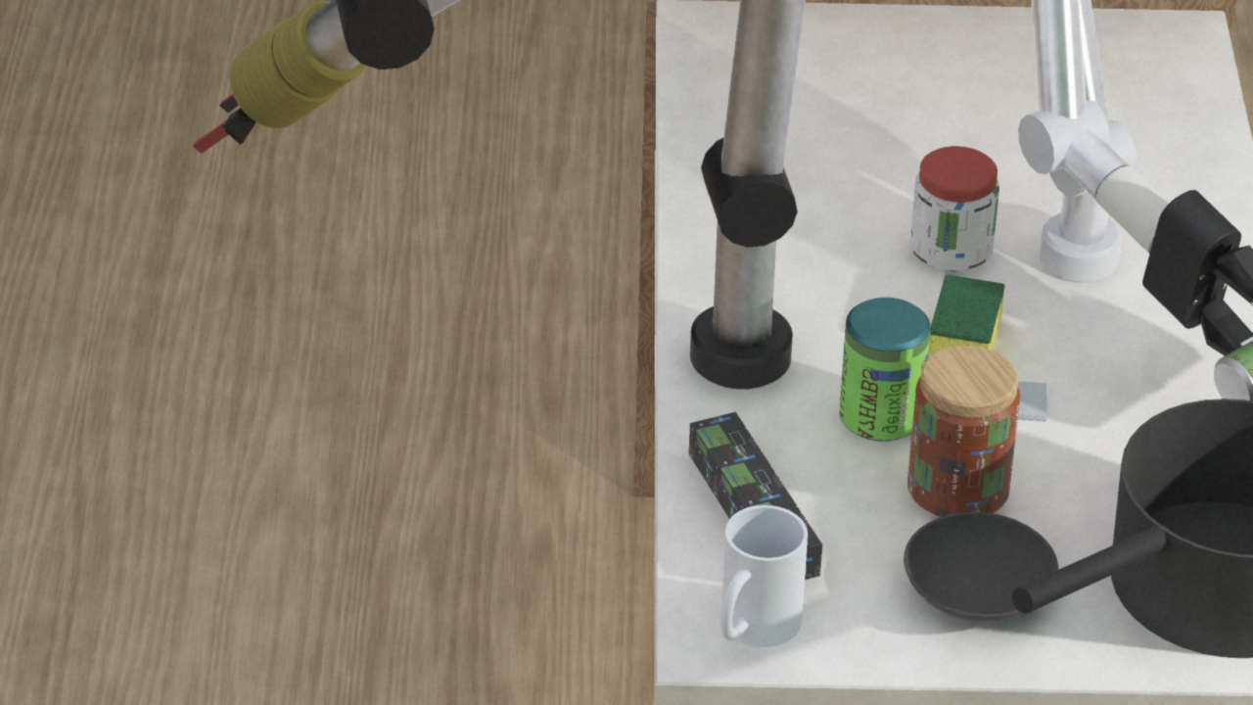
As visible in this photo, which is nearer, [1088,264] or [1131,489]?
[1131,489]

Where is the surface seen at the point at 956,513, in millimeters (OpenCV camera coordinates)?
(281, 137, 3064)

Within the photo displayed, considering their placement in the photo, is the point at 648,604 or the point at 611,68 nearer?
the point at 648,604

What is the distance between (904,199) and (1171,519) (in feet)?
1.650

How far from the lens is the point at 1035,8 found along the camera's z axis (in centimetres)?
325.0

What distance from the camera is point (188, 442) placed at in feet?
13.815

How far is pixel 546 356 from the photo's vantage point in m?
4.345

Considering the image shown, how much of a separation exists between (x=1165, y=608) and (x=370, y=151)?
6.301 feet

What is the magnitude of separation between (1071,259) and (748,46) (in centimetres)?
47.5

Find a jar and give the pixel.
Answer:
(963, 431)

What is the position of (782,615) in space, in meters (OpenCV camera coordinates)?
(0.128, 0.216, 2.958)

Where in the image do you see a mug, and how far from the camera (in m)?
(764, 576), 2.926 m

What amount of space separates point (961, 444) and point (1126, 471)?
0.457ft

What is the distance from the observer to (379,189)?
4.600 metres

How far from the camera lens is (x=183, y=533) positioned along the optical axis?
13.412 feet

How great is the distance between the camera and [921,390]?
3.052 metres

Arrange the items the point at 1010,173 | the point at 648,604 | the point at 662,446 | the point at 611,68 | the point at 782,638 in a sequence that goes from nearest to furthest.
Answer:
the point at 782,638, the point at 662,446, the point at 1010,173, the point at 648,604, the point at 611,68

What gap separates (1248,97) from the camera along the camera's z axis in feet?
15.729

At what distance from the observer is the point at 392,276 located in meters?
4.461
